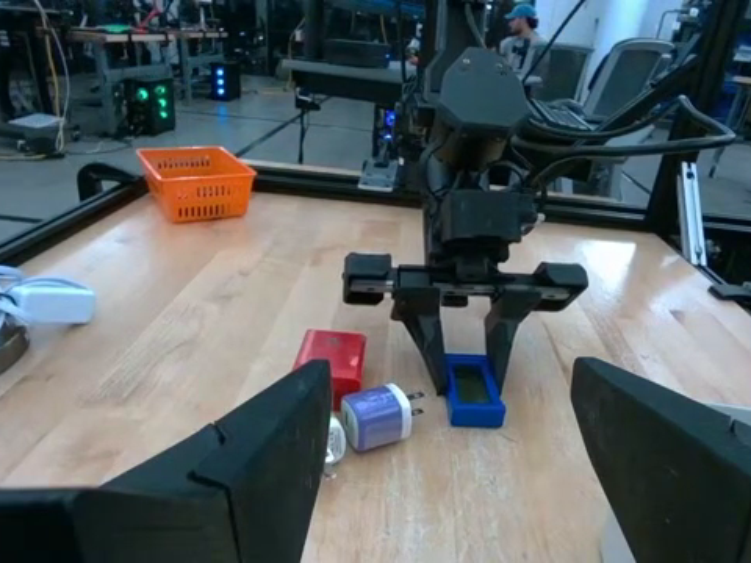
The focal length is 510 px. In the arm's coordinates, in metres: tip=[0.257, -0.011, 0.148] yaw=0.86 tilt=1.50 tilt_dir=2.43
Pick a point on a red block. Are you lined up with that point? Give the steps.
Red block: pixel (338, 346)
Spot straight below the gripper: below the image
Error right in the image ≈ -0.045 m
Error up in the image ≈ 0.216 m
Image right, in the arm's axes = (cos(yaw), sin(yaw)) = (cos(0.86), sin(0.86)) = (0.652, 0.758)
Image up, in the arm's axes = (-sin(yaw), cos(yaw)) = (-0.758, 0.652)
Move = error right × image right + error up × image up = -0.045 × (0.652, 0.758) + 0.216 × (-0.758, 0.652) = (-0.193, 0.107) m
Goal = tip + move = (0.257, -0.011) + (-0.193, 0.107) = (0.064, 0.096) m
Distance to move = √((-0.193)² + 0.107²) = 0.221 m
Lined up (within 0.02 m)? 0.221 ≥ 0.02, so no
